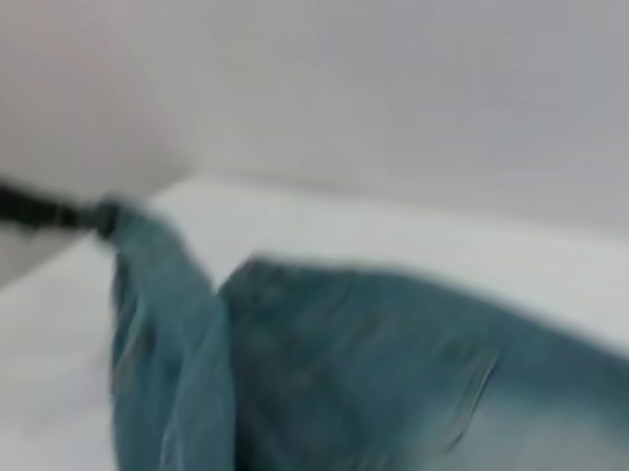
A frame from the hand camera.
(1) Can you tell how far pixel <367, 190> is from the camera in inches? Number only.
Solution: 26.0
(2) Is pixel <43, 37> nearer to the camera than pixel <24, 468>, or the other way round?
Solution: pixel <24, 468>
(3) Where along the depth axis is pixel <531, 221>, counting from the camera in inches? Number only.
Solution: 22.3
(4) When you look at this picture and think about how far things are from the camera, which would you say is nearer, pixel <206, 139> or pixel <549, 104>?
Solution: pixel <549, 104>
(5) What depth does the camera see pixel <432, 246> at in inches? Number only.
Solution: 22.6
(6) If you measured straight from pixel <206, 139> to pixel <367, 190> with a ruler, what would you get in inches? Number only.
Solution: 7.0
